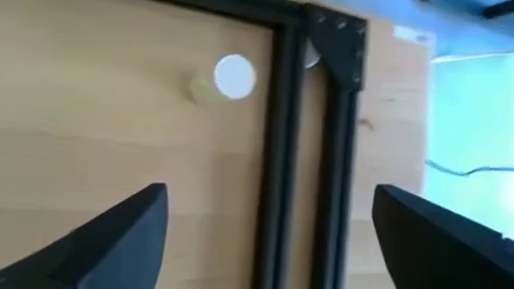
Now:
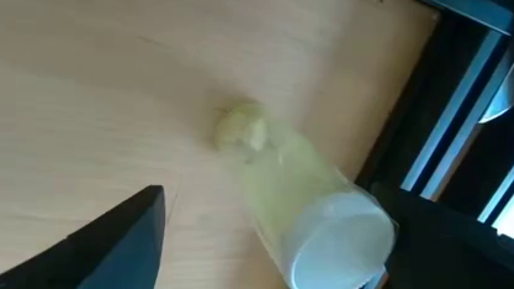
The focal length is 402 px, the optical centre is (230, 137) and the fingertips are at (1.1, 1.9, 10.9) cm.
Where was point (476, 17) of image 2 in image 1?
[279, 21]
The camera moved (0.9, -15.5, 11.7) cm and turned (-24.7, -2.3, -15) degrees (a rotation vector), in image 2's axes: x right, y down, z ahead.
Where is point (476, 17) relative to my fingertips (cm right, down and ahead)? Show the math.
Same point in image 1: (279, 21)
Lens distortion: small
Corrected for the turn = (279, 21) rotated by (24.7, 2.3, 15) degrees = (373, -183)
Parallax in y = -183 − 17 = -200 px
Pixels from centre = -183 − 137 = -320 px
Depth = (focal length × move down − pixels from centre × move ahead) ÷ parallax = (402 × (-15.5) − (-320) × 11.7) ÷ (-200) = (-6231 − (-3744)) ÷ (-200) = -2487 ÷ (-200) = 12.4 cm
Right of the camera = (x − centre x) × depth ÷ focal length = (476 − 230) × 12.4 ÷ 402 = 7.6 cm
Down from the camera = (y − centre y) × depth ÷ focal length = (17 − 137) × 12.4 ÷ 402 = -3.7 cm
From the fingertips = (right, down, depth) − fingertips = (7.6, -3.7, 12.4) − (1.1, 1.9, 10.9) = (6.5, -5.6, 1.5) cm
Between the fingers? no
